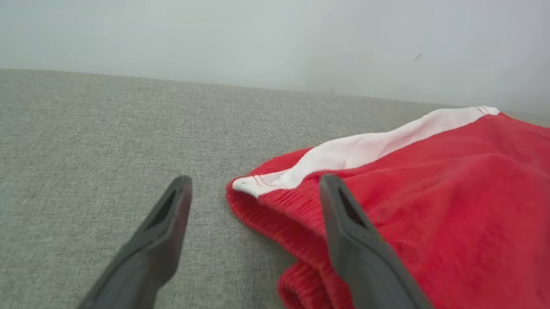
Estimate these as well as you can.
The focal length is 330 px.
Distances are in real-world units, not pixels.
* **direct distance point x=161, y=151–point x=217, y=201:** 5 cm
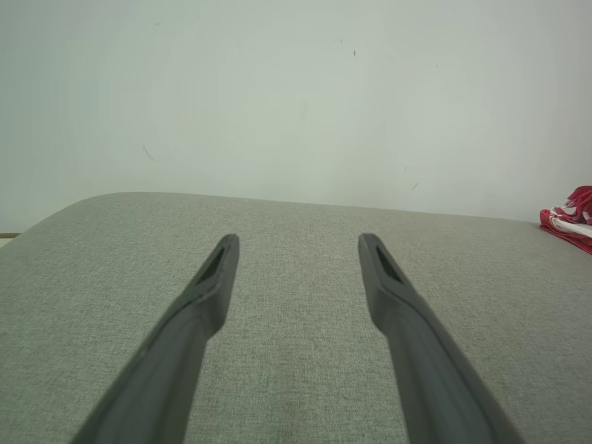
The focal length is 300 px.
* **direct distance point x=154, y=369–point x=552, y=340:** 32 cm
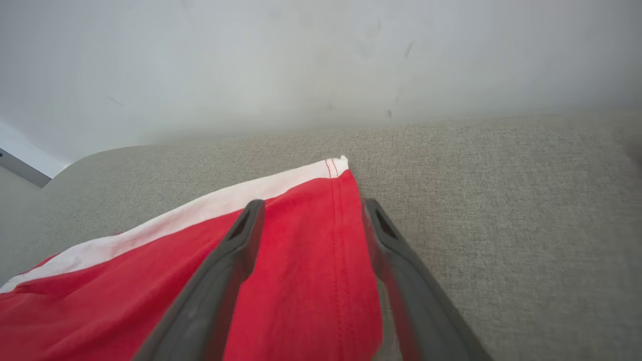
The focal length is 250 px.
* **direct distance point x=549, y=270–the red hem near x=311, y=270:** 10 cm
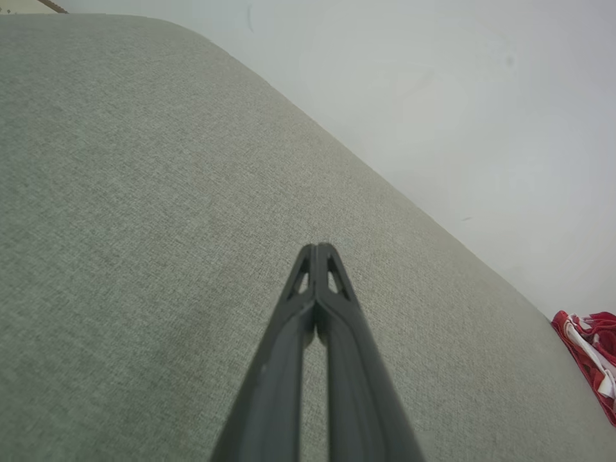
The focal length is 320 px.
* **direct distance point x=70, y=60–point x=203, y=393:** 24 cm
